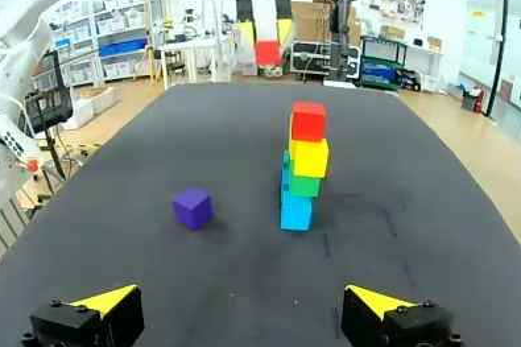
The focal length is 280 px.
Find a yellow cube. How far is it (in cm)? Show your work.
Pixel: (313, 155)
Edge pixels: (292, 158), (327, 158)
Size in the image = 327 − 292 = 35 px
True size ≈ 3.4 cm
Distance from the camera = focal length × true size ÷ size in the image = 280 × 3.4 ÷ 35 = 27.2 cm
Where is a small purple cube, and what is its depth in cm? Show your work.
Pixel: (193, 205)
Edge pixels: (189, 189), (198, 228)
Size in the image = √((198 − 189)² + (228 − 189)²) = 40 px
True size ≈ 4.3 cm
Distance from the camera = focal length × true size ÷ size in the image = 280 × 4.3 ÷ 40 = 30.1 cm
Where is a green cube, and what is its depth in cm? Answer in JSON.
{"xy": [306, 188], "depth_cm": 27.3}
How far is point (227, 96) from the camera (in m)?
0.669
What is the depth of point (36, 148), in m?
0.484
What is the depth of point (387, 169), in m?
0.393
